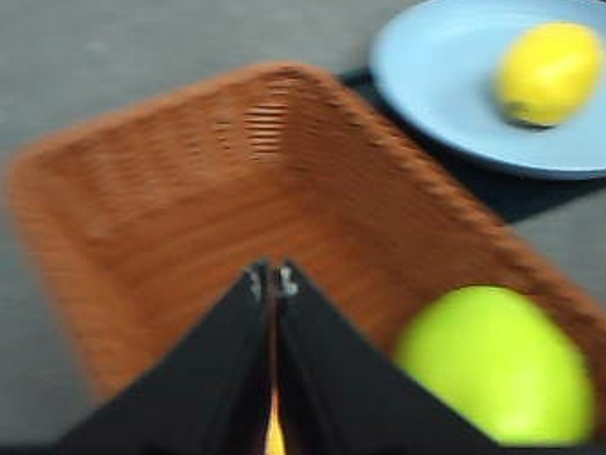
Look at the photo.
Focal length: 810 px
Prompt: Sliding the lemon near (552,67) straight sideways out of the frame, which way is the shorter trip, right or left?
Response: right

Prompt: After a horizontal flip (left swapped with right), which half of the image would the lemon be in, left or right?
Response: left

Prompt: If the camera rolled a full turn around its lens axis, which side of the image would the brown wicker basket near (144,204) be on, right or left?
Response: left

Prompt: Starting a slow downward pan at the top of the picture, which would a viewer see before the other: the green fruit near (484,347) or the lemon?
Response: the lemon

